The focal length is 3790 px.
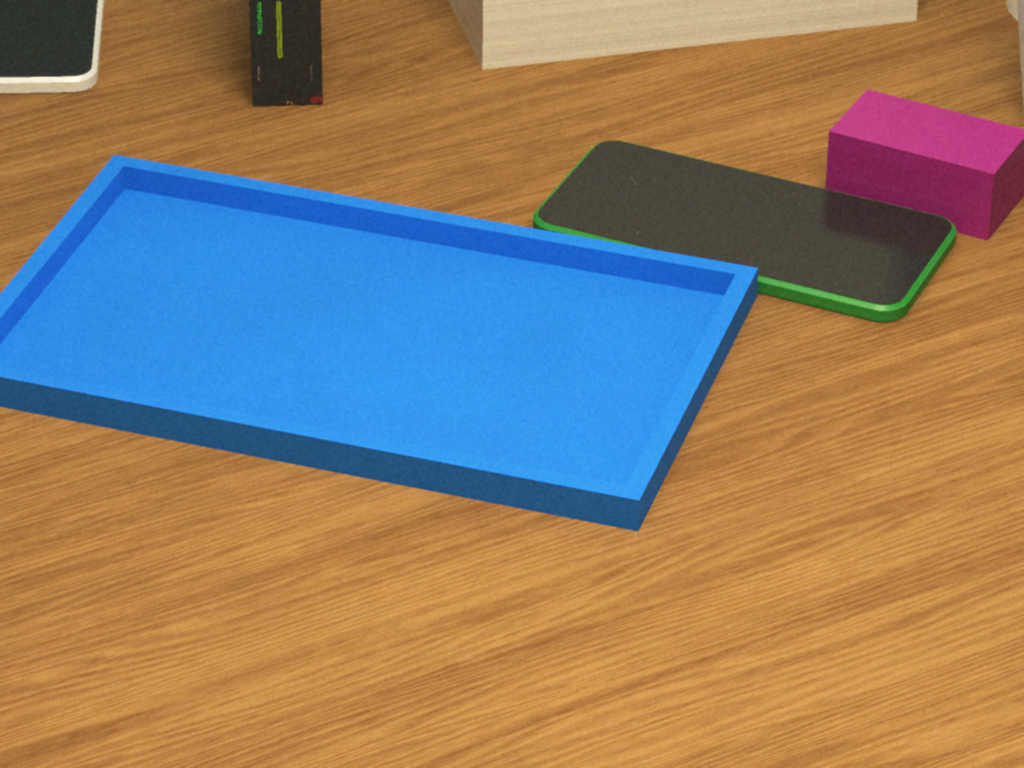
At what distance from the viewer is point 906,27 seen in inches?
66.78

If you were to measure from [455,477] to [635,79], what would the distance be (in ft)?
1.061

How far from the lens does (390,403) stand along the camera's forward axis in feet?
4.714

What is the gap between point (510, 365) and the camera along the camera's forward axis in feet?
4.788

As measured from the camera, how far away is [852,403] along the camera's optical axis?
1445 mm

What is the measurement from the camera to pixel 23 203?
5.126 feet

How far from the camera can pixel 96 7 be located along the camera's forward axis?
5.537 feet

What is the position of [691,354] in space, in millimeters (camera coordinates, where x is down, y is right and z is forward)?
(-11, 69, 1467)

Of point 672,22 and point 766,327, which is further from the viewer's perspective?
point 672,22

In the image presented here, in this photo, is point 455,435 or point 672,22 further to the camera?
point 672,22

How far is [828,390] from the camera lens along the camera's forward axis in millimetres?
1452

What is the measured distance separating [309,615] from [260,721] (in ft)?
0.200

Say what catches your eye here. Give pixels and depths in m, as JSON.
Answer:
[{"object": "block", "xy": [928, 161], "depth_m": 1.539}]

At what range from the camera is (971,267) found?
1528 millimetres

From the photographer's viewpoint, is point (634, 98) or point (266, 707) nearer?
point (266, 707)

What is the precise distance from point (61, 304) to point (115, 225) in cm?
6.2

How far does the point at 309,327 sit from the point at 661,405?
145mm

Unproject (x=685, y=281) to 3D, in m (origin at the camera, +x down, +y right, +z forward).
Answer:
(-0.041, 0.069, 1.505)
